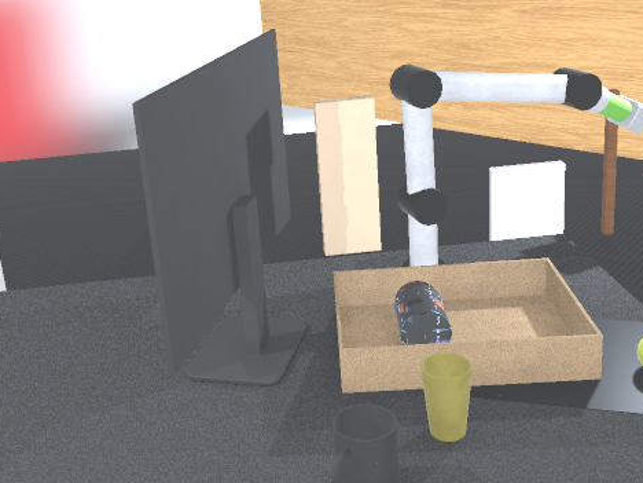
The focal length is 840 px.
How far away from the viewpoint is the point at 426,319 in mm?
1391

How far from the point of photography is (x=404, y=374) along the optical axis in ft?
4.364

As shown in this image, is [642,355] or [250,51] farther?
[250,51]

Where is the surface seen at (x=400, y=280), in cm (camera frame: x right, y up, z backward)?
(14.8, -7.2, -159.4)

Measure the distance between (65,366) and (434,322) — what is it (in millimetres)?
644

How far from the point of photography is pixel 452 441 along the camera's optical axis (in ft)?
3.976

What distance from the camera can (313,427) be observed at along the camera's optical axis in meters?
1.262

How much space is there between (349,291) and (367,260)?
0.229m

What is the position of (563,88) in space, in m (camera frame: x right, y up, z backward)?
(0.460, 0.290, -1.601)

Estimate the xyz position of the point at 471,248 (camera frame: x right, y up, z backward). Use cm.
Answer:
(32.6, -1.4, -184.6)

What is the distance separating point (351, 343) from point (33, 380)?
549mm

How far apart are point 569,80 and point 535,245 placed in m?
0.394

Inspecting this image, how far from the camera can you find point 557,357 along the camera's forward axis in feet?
4.338

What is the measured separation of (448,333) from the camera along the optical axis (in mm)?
1401

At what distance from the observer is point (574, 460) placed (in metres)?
1.160

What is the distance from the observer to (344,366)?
132.3 centimetres

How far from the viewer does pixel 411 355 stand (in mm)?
1318

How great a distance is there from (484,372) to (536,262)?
33.6 cm

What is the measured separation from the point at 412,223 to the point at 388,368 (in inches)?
15.77
